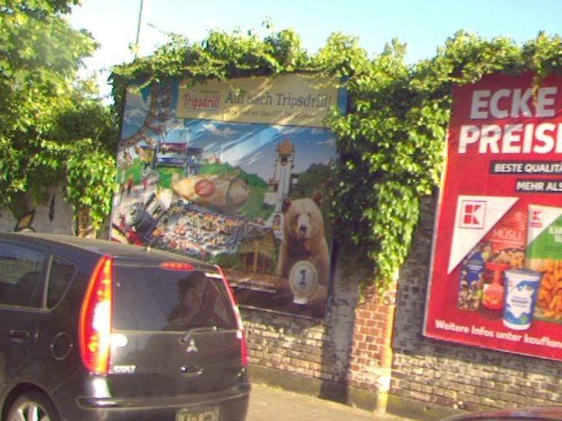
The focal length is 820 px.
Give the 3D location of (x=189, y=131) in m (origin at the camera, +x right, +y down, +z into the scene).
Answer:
(-1.07, -0.89, 10.28)

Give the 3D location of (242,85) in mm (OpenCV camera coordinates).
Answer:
(-401, -1377, 9787)

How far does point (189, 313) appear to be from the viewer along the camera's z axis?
5854mm

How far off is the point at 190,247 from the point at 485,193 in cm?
393

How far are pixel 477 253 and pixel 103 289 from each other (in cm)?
375

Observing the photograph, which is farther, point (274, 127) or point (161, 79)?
point (161, 79)

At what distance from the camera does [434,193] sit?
26.2 feet

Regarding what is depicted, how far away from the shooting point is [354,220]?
27.5 feet

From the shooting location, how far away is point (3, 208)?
12382 millimetres

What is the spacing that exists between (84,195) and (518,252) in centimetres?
614

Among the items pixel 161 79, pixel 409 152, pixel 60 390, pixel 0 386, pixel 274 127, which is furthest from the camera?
pixel 161 79

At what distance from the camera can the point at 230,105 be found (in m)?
9.90

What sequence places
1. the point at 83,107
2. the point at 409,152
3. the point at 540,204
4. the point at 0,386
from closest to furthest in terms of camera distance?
the point at 0,386 < the point at 540,204 < the point at 409,152 < the point at 83,107

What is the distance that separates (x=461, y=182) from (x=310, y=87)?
216cm

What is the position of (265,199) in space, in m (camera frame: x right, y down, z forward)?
(-0.15, -0.11, 9.42)

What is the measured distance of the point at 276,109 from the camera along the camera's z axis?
30.9ft

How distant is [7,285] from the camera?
5.87m

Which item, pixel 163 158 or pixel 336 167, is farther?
pixel 163 158

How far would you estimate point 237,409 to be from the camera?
19.5ft

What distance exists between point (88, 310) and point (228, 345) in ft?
3.39

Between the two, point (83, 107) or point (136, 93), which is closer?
point (136, 93)

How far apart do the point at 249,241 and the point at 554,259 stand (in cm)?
366

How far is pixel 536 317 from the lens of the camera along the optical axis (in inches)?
283
